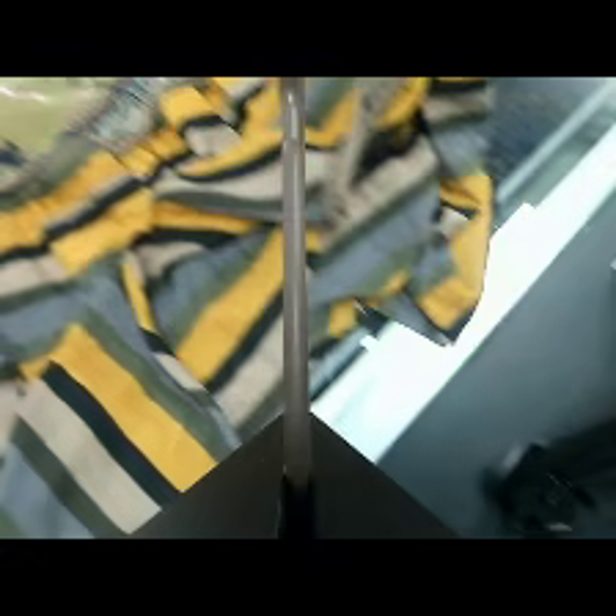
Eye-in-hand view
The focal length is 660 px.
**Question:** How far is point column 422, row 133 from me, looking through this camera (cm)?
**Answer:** 55.3 cm.

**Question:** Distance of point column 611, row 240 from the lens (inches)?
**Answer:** 24.1 in.

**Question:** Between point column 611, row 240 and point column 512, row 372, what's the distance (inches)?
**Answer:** 7.6 in.

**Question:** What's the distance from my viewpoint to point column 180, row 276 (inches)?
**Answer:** 18.5 in.

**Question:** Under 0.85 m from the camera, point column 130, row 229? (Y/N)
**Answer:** Y.

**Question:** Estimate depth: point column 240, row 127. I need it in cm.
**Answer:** 55.6 cm.

